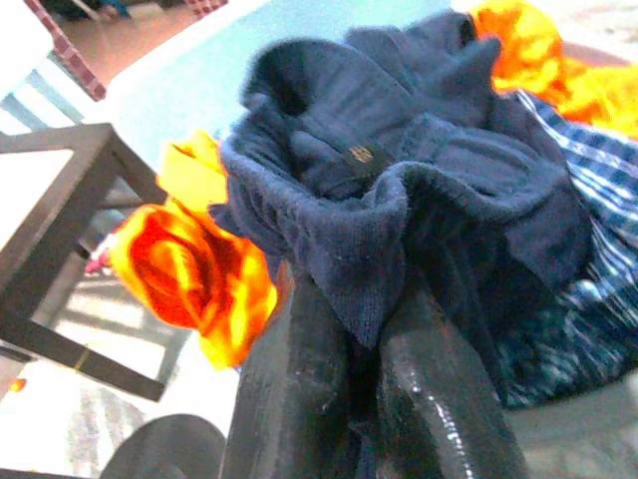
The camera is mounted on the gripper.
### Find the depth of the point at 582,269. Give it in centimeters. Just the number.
20.0

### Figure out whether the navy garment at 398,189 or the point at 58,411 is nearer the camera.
navy garment at 398,189

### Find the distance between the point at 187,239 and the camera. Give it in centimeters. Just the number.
19.8

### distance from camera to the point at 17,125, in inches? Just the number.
37.7

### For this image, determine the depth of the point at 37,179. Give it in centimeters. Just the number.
66.3

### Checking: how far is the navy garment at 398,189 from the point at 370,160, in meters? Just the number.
0.052

